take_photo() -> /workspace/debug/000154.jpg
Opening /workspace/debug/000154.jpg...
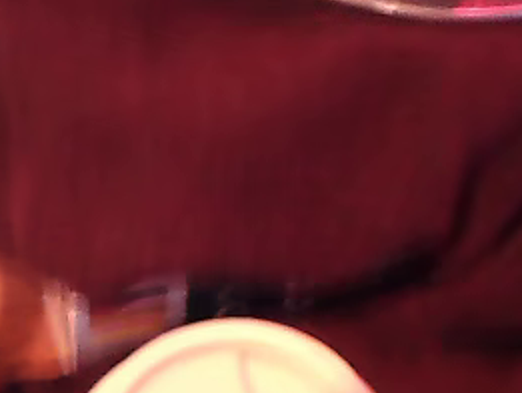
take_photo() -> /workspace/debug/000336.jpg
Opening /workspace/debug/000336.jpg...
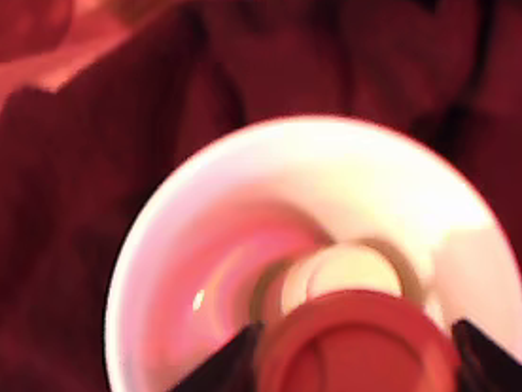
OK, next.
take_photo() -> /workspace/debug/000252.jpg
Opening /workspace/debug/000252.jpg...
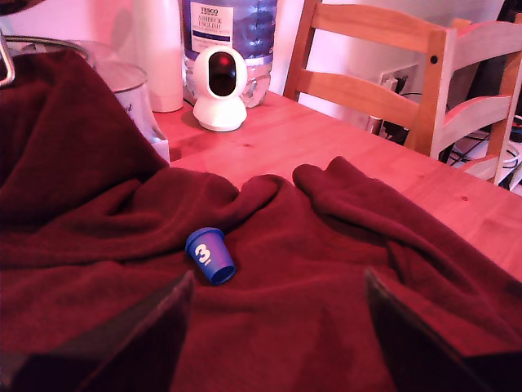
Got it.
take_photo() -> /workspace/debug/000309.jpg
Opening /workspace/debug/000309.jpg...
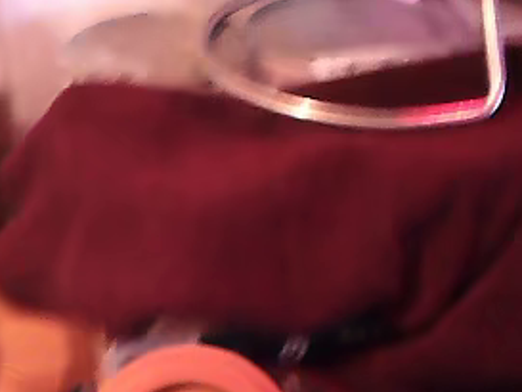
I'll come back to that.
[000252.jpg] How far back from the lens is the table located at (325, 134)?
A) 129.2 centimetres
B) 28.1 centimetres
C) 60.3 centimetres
C
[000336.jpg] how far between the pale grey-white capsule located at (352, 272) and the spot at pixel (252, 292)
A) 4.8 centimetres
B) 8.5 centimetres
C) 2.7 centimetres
C
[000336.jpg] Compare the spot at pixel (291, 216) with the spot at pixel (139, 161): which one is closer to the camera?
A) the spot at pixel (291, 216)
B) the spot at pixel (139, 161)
A
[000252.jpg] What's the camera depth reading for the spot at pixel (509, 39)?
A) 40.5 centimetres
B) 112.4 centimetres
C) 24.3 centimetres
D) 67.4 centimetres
D
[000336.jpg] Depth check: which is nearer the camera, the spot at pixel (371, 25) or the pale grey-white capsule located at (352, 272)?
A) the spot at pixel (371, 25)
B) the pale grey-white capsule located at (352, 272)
B
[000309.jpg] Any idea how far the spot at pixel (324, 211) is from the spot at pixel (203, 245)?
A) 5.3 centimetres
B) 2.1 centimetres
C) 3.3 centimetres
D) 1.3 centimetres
A
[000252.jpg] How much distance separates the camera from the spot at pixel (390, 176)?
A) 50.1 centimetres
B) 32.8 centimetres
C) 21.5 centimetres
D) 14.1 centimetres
A
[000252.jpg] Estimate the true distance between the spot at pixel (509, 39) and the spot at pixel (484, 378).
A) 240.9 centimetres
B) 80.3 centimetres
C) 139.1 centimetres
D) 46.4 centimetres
B
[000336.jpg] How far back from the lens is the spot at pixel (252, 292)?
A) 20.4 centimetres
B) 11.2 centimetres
A
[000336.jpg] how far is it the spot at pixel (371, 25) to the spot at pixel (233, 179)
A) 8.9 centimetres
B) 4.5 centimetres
A
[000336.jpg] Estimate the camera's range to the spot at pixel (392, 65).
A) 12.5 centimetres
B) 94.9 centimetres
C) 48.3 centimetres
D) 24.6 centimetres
D
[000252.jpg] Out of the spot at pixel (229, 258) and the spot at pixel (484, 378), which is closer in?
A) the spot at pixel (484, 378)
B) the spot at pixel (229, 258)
A
